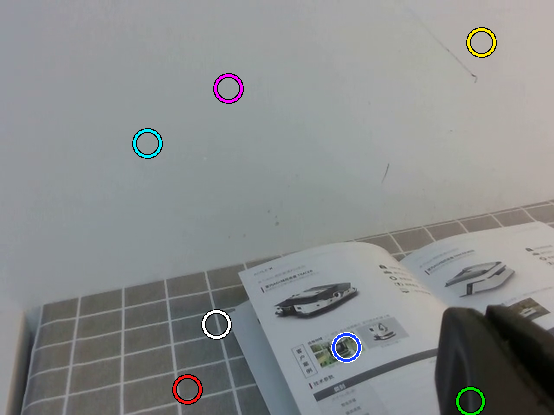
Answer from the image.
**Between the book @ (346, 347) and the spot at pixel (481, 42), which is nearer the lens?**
The book @ (346, 347)

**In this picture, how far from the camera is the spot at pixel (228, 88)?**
518 mm

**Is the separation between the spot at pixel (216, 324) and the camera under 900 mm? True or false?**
True

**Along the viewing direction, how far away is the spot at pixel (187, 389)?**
461 mm

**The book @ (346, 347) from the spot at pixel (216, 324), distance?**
153 mm

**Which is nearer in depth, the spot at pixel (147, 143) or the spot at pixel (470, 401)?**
The spot at pixel (470, 401)

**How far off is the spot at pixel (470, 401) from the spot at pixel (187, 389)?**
416 mm

